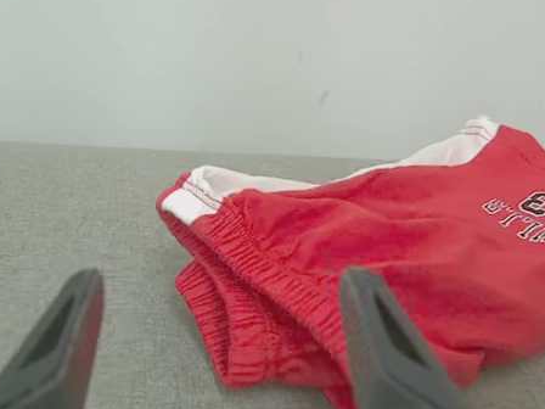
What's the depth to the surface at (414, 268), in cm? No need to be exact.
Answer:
22 cm
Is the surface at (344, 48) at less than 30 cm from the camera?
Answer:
no
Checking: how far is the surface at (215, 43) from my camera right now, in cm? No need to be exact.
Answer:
54 cm
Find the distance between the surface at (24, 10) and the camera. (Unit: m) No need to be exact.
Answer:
0.49 m
